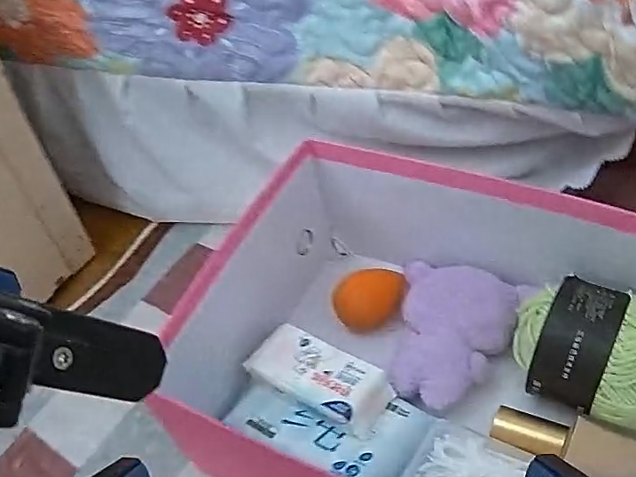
the orange ball at (366,296)_width:
5.0 cm.
the pink box at (341,208) to the orange ball at (366,296) straight line:
6.9 cm.
